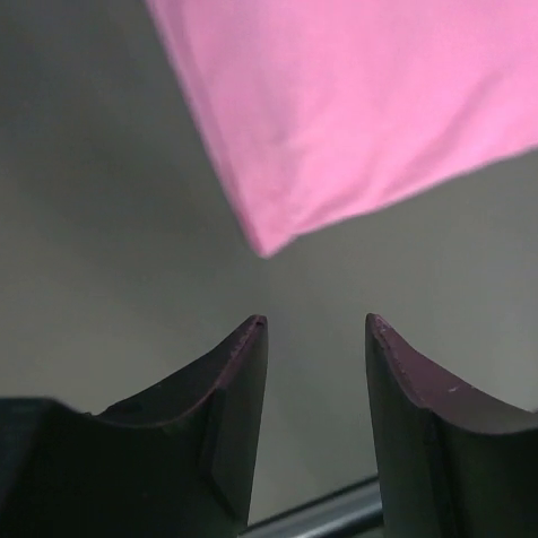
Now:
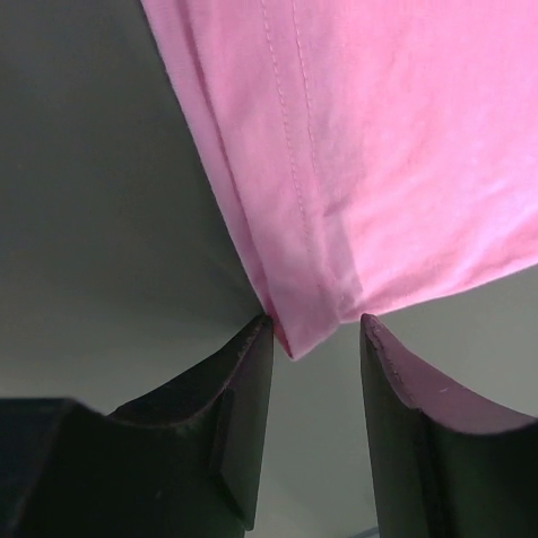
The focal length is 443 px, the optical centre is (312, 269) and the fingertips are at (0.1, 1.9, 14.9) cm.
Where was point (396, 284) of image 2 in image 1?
[329, 200]
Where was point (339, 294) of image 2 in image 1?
[289, 207]
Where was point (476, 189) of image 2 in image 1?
[374, 126]
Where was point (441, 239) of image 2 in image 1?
[356, 165]
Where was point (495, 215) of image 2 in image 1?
[393, 146]
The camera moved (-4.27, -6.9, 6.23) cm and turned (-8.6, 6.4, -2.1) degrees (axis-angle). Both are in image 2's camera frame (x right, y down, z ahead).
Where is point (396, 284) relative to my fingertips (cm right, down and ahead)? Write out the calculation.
Match in image 1: (329, 200)
Lens distortion: small
Without the rotation = (329, 200) rotated by (8.6, -6.4, 2.1) degrees = (283, 129)
Shift in y = 129 − 284 = -155 px
Pixels from centre = 129 − 269 = -140 px
Depth = (focal length × move down − pixels from centre × move ahead) ÷ shift = (443 × (-6.9) − (-140) × 6.23) ÷ (-155) = (-3056.7 − (-872.2)) ÷ (-155) = -2184.5 ÷ (-155) = 14.1 cm
Right of the camera = (x − centre x) × depth ÷ focal length = (396 − 312) × 14.1 ÷ 443 = 2.7 cm
Down from the camera = (y − centre y) × depth ÷ focal length = (284 − 269) × 14.1 ÷ 443 = 0.5 cm
From the fingertips = (right, down, depth) − fingertips = (2.7, 0.5, 14.1) − (0.1, 1.9, 14.9) = (2.6, -1.4, -0.8) cm
Between the fingers? maybe
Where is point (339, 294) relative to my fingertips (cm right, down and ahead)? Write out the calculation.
Match in image 1: (289, 207)
Lens distortion: small
Without the rotation = (289, 207) rotated by (8.6, -6.4, 2.1) degrees = (241, 134)
Shift in y = 134 − 294 = -160 px
Pixels from centre = 134 − 269 = -135 px
Depth = (focal length × move down − pixels from centre × move ahead) ÷ shift = (443 × (-6.9) − (-135) × 6.23) ÷ (-160) = (-3056.7 − (-841.05)) ÷ (-160) = -2215.65 ÷ (-160) = 13.8 cm
Right of the camera = (x − centre x) × depth ÷ focal length = (339 − 312) × 13.8 ÷ 443 = 0.8 cm
Down from the camera = (y − centre y) × depth ÷ focal length = (294 − 269) × 13.8 ÷ 443 = 0.8 cm
From the fingertips = (right, down, depth) − fingertips = (0.8, 0.8, 13.8) − (0.1, 1.9, 14.9) = (0.7, -1.1, -1.1) cm
Between the fingers? maybe
